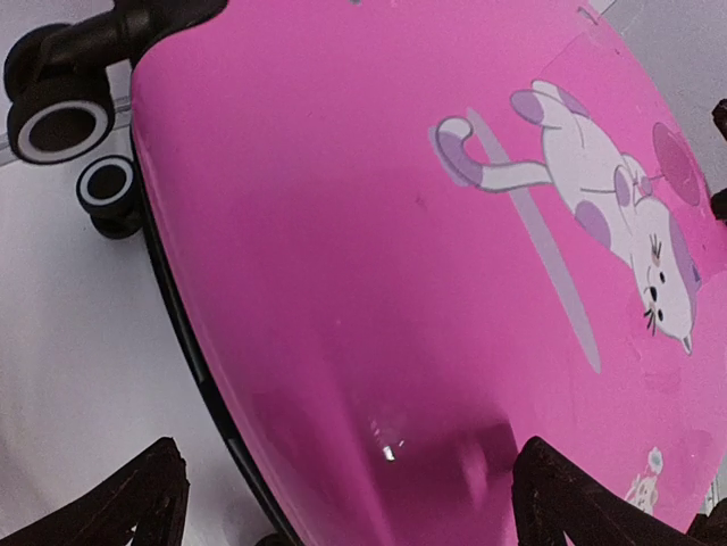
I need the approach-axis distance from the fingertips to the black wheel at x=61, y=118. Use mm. 82
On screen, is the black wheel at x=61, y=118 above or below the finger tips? above
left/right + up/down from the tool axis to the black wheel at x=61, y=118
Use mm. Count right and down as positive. (-127, -91)
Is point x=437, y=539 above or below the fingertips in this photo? below
